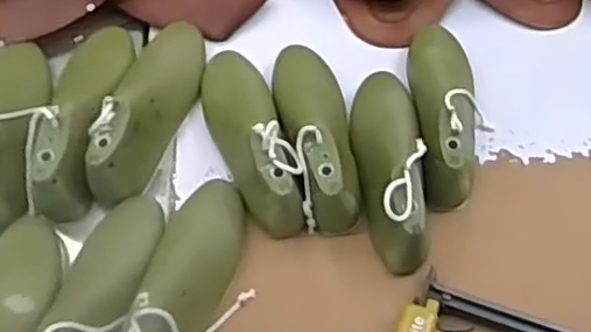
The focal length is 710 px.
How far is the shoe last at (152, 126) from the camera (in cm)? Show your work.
Opposite edges: (195, 27), (94, 200)
Actual size ~ 24.0 cm
Size in pixels = sqrt((195 - 94)**2 + (200 - 27)**2) = 200 px
Distance from the camera = focal length * actual size / size in pixels = 710 * 24.0 / 200 = 85.2 cm
